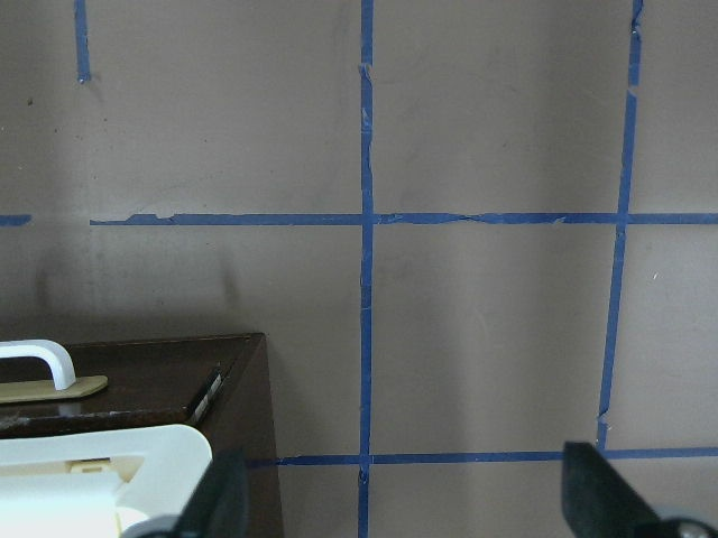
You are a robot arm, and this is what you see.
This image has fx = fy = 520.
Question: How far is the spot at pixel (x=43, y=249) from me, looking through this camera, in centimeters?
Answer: I'd estimate 47.5 cm.

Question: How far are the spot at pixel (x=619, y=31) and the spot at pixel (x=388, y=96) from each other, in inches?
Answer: About 8.4 in.

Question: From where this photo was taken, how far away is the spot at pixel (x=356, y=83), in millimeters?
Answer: That's 460 mm.

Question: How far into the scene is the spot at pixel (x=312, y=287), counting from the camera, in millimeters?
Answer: That's 489 mm.

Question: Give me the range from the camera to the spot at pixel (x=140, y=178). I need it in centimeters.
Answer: Around 46.8 cm.

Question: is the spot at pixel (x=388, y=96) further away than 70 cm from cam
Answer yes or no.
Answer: no

